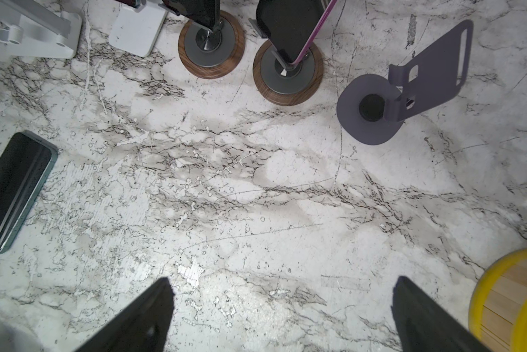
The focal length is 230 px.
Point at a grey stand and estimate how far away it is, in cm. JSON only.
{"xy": [374, 106], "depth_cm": 29.1}
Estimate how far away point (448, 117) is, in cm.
28.7
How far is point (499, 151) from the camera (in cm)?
27.8
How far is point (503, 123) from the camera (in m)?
0.281
